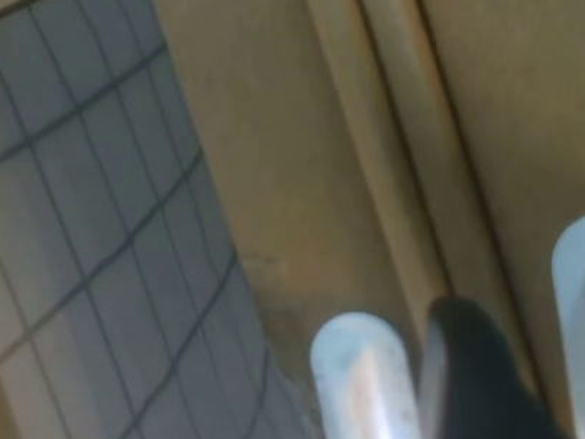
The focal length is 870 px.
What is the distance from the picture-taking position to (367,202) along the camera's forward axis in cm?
13.8

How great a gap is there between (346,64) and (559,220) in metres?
0.04

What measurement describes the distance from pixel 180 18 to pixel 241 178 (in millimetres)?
29

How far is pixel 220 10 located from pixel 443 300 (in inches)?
2.43

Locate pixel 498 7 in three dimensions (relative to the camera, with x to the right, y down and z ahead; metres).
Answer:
(0.029, -0.030, 0.127)

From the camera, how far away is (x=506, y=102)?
13.0 centimetres

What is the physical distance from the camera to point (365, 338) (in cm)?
14.2

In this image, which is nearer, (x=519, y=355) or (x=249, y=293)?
(x=519, y=355)

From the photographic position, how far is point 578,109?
4.99 inches

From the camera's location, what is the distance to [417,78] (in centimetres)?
13.1

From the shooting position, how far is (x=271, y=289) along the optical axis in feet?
0.49

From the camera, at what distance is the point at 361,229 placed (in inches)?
5.49

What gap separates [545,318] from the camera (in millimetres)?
134

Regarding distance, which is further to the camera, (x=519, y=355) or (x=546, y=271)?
(x=546, y=271)

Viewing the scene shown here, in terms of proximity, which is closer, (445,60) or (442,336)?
(442,336)

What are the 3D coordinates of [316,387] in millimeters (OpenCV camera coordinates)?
(4, 28, 149)

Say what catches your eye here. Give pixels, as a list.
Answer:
- glossy window [64, 228]
